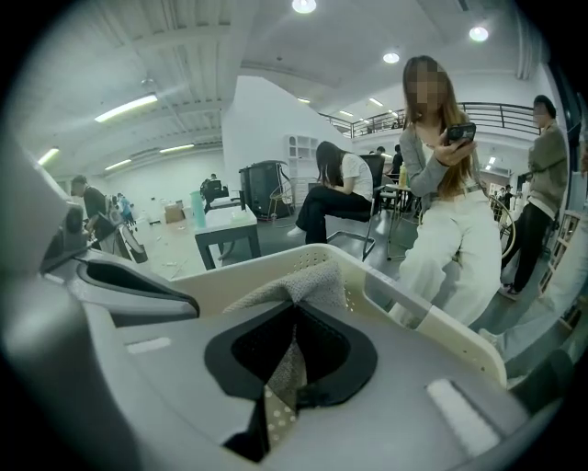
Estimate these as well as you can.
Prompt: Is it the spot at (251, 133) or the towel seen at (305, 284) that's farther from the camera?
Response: the spot at (251, 133)

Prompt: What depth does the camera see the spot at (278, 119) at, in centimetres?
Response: 285.4 centimetres

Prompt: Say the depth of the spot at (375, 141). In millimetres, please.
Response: 4612 millimetres

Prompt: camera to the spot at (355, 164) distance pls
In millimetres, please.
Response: 1014 millimetres

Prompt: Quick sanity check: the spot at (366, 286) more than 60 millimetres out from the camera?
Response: yep

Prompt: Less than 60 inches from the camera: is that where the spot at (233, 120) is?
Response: nope

